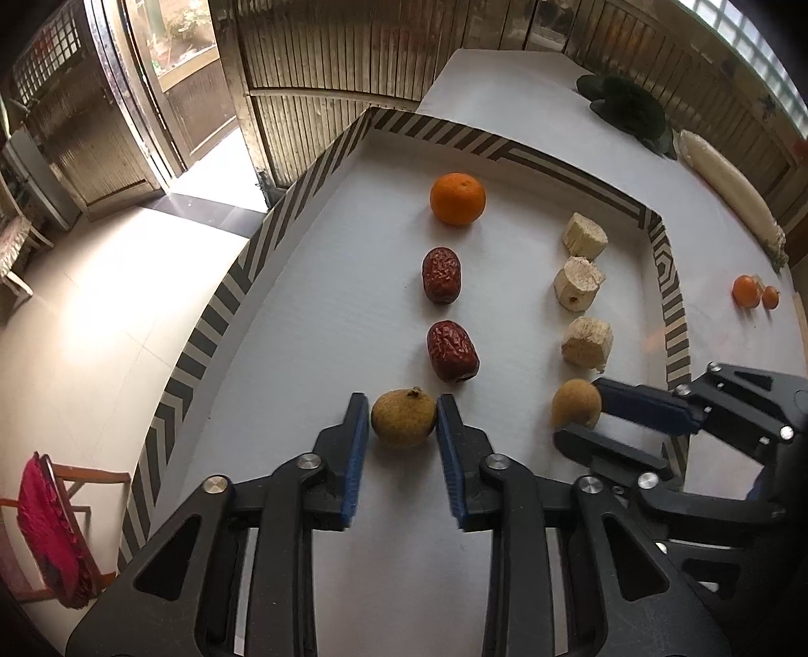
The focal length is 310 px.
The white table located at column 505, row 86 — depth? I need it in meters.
0.283 m
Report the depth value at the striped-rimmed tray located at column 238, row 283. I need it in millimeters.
122 mm
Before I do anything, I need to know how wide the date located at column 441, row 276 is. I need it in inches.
0.7 in
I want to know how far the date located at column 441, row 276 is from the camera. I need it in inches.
5.6 in
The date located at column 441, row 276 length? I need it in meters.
0.029 m
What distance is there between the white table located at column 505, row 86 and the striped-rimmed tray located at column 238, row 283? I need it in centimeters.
38.3 cm
